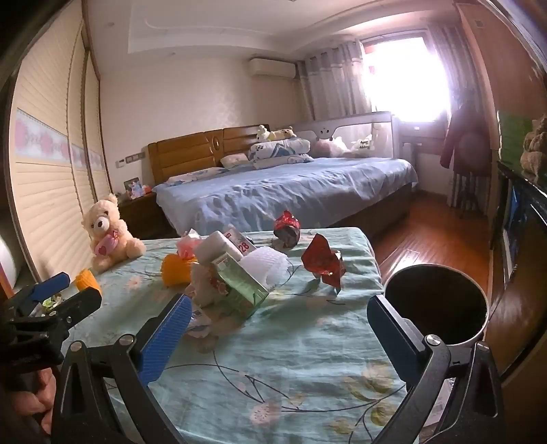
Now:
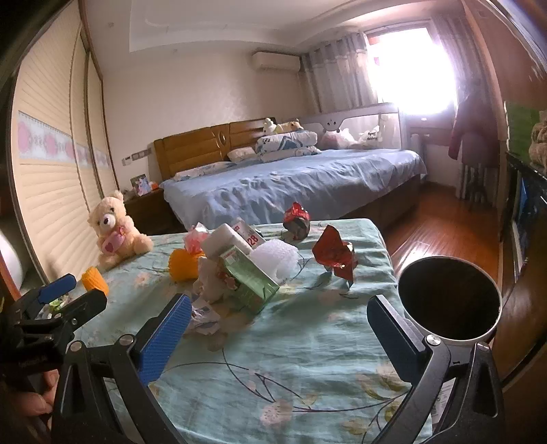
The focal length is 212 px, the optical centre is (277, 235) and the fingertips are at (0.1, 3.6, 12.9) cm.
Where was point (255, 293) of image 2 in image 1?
[245, 298]
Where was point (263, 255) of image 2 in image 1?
[254, 262]
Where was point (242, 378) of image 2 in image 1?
[232, 380]
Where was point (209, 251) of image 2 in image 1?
[201, 256]
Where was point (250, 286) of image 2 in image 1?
[240, 291]
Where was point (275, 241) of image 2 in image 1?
[265, 248]
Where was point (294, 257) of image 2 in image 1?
[284, 264]
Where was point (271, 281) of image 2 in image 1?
[261, 287]
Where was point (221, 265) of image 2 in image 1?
[213, 270]
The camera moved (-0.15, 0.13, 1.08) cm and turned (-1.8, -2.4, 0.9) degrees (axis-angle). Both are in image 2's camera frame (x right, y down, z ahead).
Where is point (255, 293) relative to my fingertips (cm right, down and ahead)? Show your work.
Same point in image 1: (245, 298)
Lens distortion: small
Corrected for the turn = (245, 298) rotated by (1.8, 2.4, -0.9) degrees = (255, 291)
Parallax in y = 291 - 293 = -2 px, too small to triangulate
Depth by eye ≈ 26.0 cm
Right of the camera ≈ -2.8 cm
Down from the camera ≈ 7.4 cm
From the fingertips = (right, down, depth) - fingertips = (-2.8, 7.4, 26.0) - (0.1, 3.6, 12.9) = (-2.9, 3.8, 13.1) cm
If I closed now, would that point be between the fingertips? no
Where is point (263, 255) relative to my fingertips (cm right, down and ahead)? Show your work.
Same point in image 1: (254, 262)
Lens distortion: small
Corrected for the turn = (254, 262) rotated by (1.8, 2.4, -0.9) degrees = (263, 255)
Parallax in x = 263 - 263 = 0 px, too small to triangulate
Depth by eye ≈ 32.7 cm
Right of the camera = (x - centre x) * depth / focal length = (263 - 277) * 32.7 / 212 = -2.2 cm
Down from the camera = (y - centre y) * depth / focal length = (255 - 235) * 32.7 / 212 = 3.1 cm
From the fingertips = (right, down, depth) - fingertips = (-2.2, 3.1, 32.7) - (0.1, 3.6, 12.9) = (-2.3, -0.5, 19.8) cm
If I closed now, would that point be between the fingertips? no
